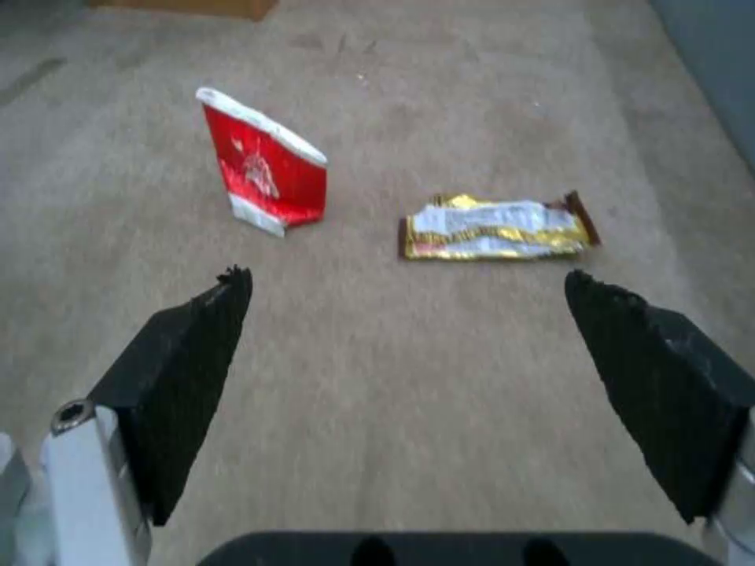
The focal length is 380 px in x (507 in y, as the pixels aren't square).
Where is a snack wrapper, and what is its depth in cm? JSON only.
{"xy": [460, 226], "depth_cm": 41.3}
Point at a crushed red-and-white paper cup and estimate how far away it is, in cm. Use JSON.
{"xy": [274, 171], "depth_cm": 40.1}
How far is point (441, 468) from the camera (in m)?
0.283
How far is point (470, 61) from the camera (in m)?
0.668
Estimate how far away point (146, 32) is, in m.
0.751
